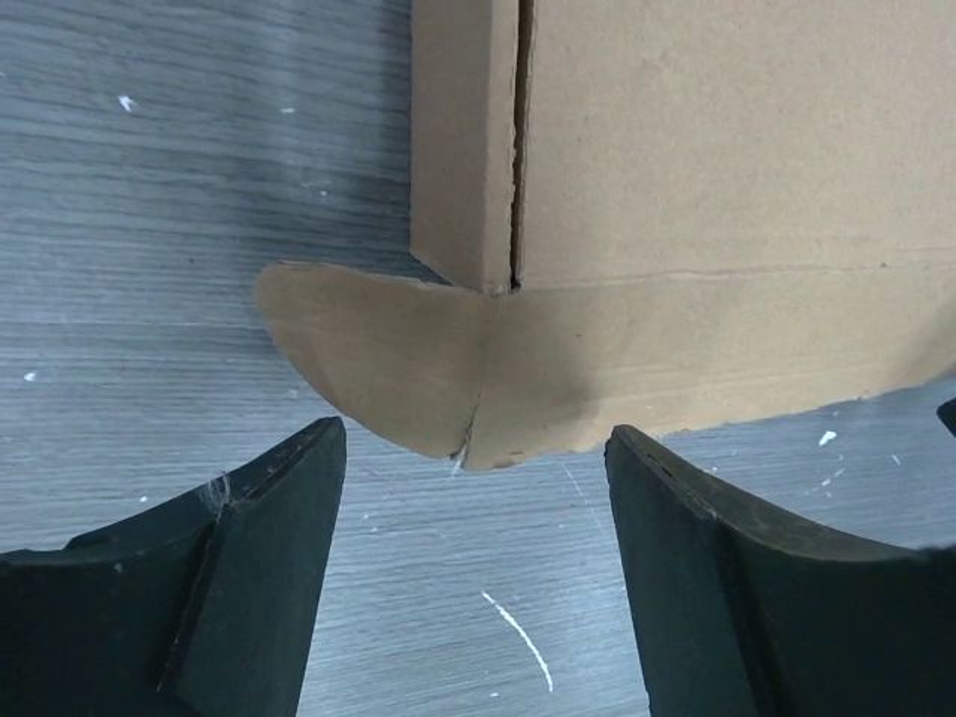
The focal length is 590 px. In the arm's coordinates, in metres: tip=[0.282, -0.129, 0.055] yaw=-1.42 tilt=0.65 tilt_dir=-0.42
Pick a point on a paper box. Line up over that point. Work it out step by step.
Paper box: pixel (684, 202)
Going straight down, the gripper lands at: (419, 369)
Gap right in the image ≈ 0.043 m
Gap up in the image ≈ 0.056 m
Image right, in the arm's axes = (cos(yaw), sin(yaw)) = (cos(-1.42), sin(-1.42)) = (0.150, -0.989)
Image up, in the arm's axes = (-sin(yaw), cos(yaw)) = (0.989, 0.150)
Move = gap right × image right + gap up × image up = 0.043 × (0.150, -0.989) + 0.056 × (0.989, 0.150) = (0.062, -0.034) m
Goal = tip + move = (0.282, -0.129) + (0.062, -0.034) = (0.344, -0.163) m
Length of the move = √(0.062² + (-0.034)²) = 0.071 m
Lined up already (within 0.02 m)? 0.071 ≥ 0.02, so no
